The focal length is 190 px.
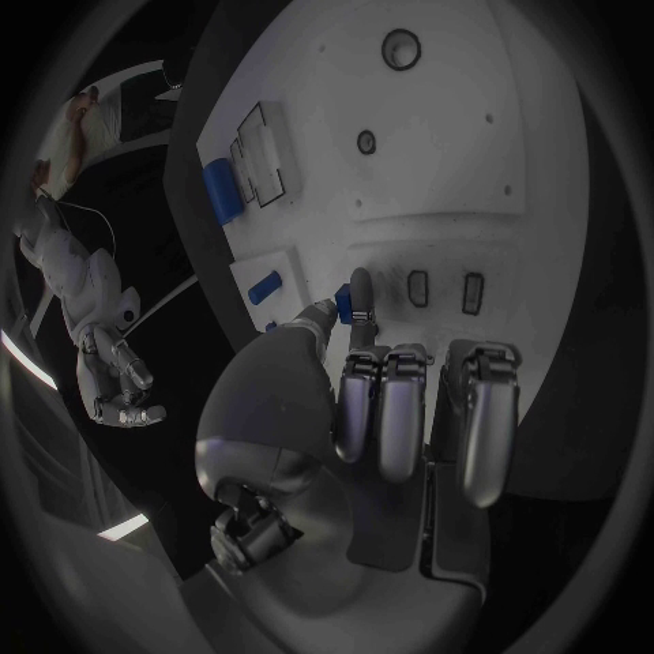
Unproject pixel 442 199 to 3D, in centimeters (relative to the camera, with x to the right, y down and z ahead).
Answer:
(6.4, -5.8, 8.3)

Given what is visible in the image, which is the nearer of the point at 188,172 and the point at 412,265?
the point at 412,265

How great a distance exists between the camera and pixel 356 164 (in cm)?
10.1

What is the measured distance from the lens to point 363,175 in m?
0.103

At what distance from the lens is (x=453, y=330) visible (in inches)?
4.60

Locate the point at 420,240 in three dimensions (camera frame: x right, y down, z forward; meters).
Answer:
(0.060, -0.047, 0.108)

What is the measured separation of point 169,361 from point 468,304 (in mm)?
1594

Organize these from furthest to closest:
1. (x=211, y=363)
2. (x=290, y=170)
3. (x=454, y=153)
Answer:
(x=211, y=363), (x=290, y=170), (x=454, y=153)

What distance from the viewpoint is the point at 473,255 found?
0.086 meters

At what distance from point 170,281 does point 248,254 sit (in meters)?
1.276

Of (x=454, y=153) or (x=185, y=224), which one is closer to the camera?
(x=454, y=153)

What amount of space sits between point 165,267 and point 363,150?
1.445 meters

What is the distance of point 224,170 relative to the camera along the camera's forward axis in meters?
0.159

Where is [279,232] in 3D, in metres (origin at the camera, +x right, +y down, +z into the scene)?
(-0.052, -0.082, 0.183)

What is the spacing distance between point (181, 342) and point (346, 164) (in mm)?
1537

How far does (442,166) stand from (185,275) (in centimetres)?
151.3

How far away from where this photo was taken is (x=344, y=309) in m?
0.138

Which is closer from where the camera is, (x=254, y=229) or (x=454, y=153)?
(x=454, y=153)

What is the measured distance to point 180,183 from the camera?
279mm

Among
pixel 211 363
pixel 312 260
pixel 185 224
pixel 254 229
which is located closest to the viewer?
pixel 312 260

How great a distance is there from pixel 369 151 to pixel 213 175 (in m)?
0.171

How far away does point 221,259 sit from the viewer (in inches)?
12.23

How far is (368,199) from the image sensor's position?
10.9 centimetres
